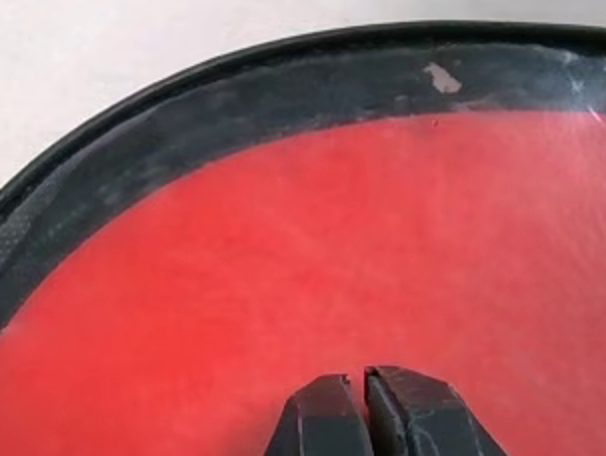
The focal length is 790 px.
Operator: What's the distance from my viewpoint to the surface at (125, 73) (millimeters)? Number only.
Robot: 194
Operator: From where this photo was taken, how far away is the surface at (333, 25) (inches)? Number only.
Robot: 8
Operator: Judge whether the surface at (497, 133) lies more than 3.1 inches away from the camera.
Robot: Yep.
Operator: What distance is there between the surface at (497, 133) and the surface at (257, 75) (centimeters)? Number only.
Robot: 5
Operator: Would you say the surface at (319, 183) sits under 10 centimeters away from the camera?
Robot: Nope.
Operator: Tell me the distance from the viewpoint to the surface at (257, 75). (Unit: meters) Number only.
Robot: 0.15
